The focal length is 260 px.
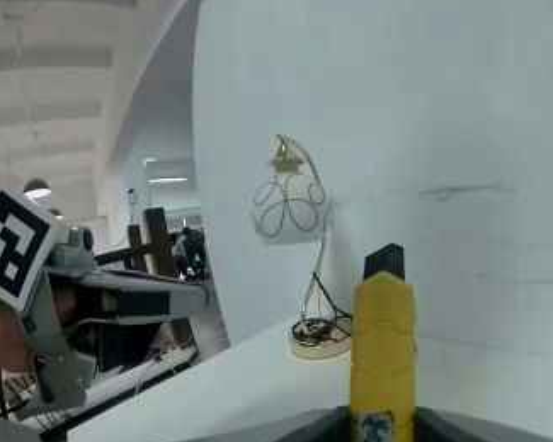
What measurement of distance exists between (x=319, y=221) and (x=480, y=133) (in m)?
0.302

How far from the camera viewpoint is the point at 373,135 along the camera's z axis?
49.2cm

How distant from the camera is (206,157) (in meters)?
1.107

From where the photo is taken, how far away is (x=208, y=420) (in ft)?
1.106

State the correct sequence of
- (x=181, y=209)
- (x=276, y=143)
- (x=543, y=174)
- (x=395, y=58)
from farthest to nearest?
(x=181, y=209) → (x=276, y=143) → (x=395, y=58) → (x=543, y=174)

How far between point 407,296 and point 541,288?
375 mm

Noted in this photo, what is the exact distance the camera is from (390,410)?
0.075 meters

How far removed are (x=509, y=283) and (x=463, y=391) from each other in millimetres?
198

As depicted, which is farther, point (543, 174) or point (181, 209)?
point (181, 209)

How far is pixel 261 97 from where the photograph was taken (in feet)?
2.585

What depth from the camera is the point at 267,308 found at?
2.833ft

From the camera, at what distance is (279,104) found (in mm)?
720

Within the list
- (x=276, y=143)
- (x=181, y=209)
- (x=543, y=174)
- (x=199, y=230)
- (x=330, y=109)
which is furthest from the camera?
(x=199, y=230)

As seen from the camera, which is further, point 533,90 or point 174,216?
point 174,216

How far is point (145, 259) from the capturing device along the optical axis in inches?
96.94

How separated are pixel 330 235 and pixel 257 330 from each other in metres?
0.549

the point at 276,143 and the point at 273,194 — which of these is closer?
the point at 273,194

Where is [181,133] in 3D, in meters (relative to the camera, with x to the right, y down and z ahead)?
(-1.721, -1.551, 4.883)

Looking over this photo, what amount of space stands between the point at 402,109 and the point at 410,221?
0.215 metres

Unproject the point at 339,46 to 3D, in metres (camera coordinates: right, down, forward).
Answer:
(0.110, -0.402, 0.553)

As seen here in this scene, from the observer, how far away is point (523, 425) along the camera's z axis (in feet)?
0.456

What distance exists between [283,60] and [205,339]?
2.762 m

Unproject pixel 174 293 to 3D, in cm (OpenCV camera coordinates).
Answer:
(-8.6, 5.5, 21.6)
